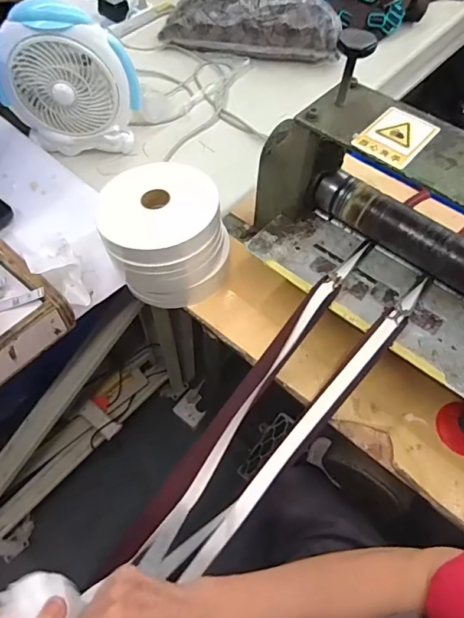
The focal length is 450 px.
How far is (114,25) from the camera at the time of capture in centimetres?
117.6

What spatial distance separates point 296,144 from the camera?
1.775ft

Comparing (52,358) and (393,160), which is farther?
(52,358)

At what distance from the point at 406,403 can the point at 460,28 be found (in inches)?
51.23

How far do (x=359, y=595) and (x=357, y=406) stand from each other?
284 millimetres

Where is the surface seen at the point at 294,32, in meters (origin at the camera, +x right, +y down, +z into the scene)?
(0.151, -0.665, 1.069)

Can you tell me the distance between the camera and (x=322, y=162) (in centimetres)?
58.1

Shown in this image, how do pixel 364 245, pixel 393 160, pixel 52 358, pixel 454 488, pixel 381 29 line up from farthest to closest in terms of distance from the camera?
1. pixel 381 29
2. pixel 52 358
3. pixel 364 245
4. pixel 454 488
5. pixel 393 160

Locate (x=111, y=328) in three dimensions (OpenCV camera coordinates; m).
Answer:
(-0.243, 0.039, 0.895)

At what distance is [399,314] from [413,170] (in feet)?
0.558

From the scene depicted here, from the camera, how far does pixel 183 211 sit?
602mm

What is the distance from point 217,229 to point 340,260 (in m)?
0.175

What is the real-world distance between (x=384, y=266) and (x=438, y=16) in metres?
1.085

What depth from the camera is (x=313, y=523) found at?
61.7cm

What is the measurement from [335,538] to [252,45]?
3.583 ft

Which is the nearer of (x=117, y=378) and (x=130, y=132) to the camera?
(x=130, y=132)

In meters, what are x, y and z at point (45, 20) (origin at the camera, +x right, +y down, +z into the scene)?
(-0.300, -0.463, 0.714)

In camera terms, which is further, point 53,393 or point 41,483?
point 41,483

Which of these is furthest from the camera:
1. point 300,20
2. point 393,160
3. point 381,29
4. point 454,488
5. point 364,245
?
point 381,29

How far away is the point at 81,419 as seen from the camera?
1.094 metres

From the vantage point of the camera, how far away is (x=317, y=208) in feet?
2.131

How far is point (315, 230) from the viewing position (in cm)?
63.4

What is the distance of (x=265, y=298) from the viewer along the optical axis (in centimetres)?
66.6
